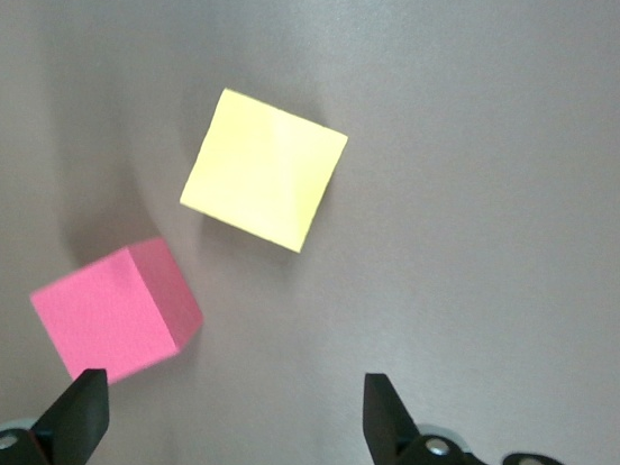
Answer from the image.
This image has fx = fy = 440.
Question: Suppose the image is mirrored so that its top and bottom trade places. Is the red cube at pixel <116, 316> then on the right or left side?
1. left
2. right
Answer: 1. left

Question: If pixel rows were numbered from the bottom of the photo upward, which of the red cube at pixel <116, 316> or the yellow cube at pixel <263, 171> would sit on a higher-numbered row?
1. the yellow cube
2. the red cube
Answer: 1. the yellow cube

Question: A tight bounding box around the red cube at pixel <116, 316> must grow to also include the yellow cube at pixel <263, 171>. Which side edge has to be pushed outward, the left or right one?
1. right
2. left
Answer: 1. right

